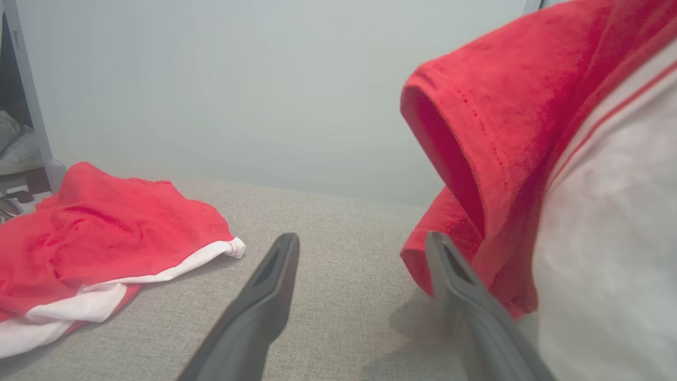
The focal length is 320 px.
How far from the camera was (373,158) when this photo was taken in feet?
2.392

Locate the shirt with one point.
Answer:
(510, 115)

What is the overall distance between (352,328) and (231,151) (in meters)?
0.587

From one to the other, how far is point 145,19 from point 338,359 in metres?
0.703

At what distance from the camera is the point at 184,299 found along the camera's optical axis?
0.806 feet

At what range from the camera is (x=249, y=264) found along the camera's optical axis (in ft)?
0.952

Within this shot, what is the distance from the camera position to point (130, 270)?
248 millimetres

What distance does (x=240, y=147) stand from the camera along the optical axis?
0.727 metres

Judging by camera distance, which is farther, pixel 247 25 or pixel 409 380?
pixel 247 25

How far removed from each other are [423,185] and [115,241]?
0.622 m

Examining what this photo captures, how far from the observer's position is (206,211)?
31.4cm

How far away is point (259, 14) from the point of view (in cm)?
62.8

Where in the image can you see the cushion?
[342, 334]

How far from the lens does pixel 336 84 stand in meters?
0.672

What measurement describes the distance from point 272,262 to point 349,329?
16.8 centimetres

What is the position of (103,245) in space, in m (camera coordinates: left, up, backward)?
(0.182, -0.043, -0.255)

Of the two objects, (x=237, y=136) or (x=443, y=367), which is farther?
(x=237, y=136)

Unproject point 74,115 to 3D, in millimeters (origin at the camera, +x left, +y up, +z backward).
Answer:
(551, 155, -712)

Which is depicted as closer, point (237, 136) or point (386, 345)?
point (386, 345)
